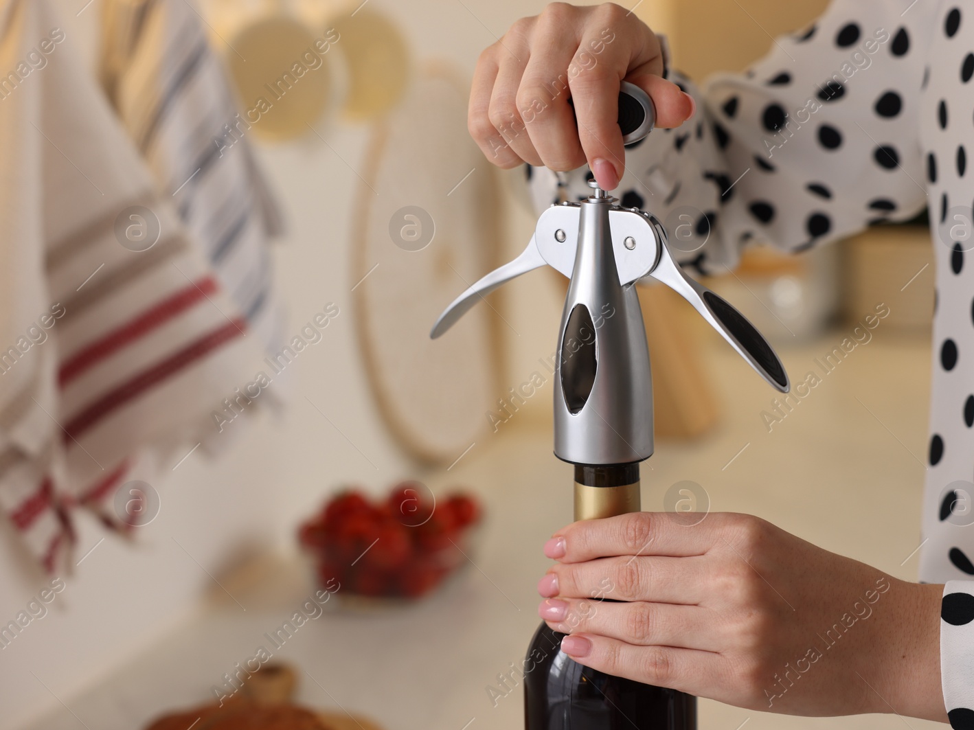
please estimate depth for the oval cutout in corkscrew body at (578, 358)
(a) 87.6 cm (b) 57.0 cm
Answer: (b)
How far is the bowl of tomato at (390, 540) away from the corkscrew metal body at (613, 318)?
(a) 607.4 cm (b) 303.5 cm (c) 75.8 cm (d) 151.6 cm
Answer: (c)
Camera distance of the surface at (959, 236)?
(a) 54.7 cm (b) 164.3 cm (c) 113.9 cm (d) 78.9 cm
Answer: (d)
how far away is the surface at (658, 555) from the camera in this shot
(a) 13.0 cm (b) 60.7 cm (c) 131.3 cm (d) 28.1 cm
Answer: (b)
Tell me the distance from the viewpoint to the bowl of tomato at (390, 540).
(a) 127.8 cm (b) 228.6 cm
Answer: (a)
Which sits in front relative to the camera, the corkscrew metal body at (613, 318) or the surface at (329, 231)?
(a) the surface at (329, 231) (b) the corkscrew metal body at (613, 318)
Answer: (b)
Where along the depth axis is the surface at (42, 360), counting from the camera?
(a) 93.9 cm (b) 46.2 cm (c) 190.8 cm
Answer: (a)
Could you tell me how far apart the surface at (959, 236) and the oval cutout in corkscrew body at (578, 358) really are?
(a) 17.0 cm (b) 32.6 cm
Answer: (b)
